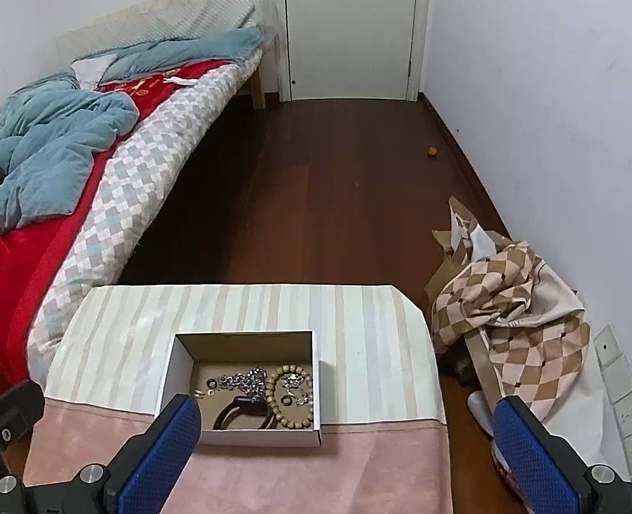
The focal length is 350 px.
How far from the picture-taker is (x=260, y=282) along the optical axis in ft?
3.743

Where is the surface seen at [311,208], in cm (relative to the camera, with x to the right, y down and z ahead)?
(-2.1, -19.2, 140.0)

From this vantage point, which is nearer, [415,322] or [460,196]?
[415,322]

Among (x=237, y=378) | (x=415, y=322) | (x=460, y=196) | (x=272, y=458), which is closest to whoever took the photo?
(x=272, y=458)

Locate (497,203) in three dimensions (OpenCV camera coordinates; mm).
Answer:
(701, -224, 1240)

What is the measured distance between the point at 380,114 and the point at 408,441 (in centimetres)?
205.9

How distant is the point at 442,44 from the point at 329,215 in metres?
1.277

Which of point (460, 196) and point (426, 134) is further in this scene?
point (426, 134)

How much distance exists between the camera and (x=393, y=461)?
0.347m

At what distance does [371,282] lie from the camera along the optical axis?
1125 mm

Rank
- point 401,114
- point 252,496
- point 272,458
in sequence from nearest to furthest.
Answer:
1. point 252,496
2. point 272,458
3. point 401,114

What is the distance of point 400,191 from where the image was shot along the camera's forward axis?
4.821 feet

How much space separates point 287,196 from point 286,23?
1.299m

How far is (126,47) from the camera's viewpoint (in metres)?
1.772

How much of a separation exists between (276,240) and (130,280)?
1.878 ft

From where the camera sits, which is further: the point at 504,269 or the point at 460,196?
the point at 460,196

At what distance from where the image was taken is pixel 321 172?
1.591 meters

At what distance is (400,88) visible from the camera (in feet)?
7.198

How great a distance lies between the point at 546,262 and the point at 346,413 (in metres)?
0.844

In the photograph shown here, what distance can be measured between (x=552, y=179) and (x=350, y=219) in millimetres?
753

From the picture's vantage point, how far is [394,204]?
1404mm

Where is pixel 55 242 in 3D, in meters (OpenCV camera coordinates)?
(-0.544, -0.048, 0.586)

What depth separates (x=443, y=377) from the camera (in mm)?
864
